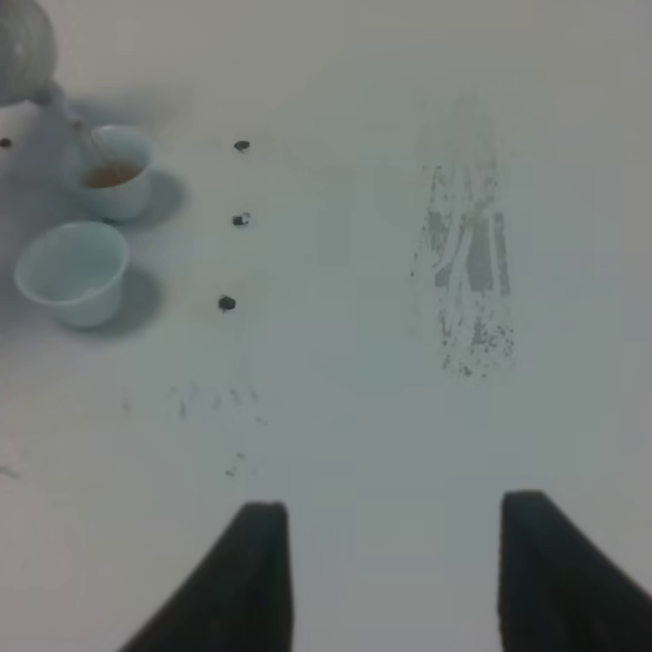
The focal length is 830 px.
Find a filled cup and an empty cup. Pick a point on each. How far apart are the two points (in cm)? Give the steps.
Filled cup: pixel (116, 173), depth: about 50.5 cm
Empty cup: pixel (69, 272), depth: about 46.9 cm
Difference in the image plane: about 6.4 cm
Depth difference = 50.5 - 46.9 = 3.6 cm
Straight-line distance = sqrt(difference in the image plane^2 + depth difference^2) = sqrt(6.4^2 + 3.6^2) = 7.3 cm
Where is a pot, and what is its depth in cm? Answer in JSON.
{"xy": [4, 50], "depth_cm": 47.0}
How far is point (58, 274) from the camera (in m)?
0.465
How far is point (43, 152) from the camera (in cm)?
57.1
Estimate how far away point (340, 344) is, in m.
0.460
